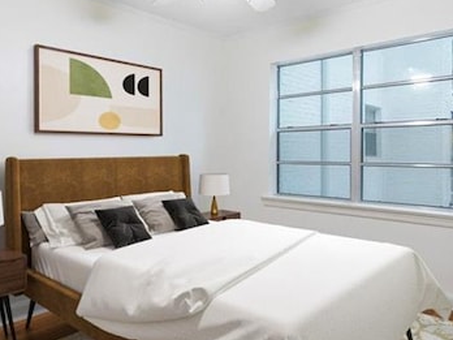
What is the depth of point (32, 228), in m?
2.913
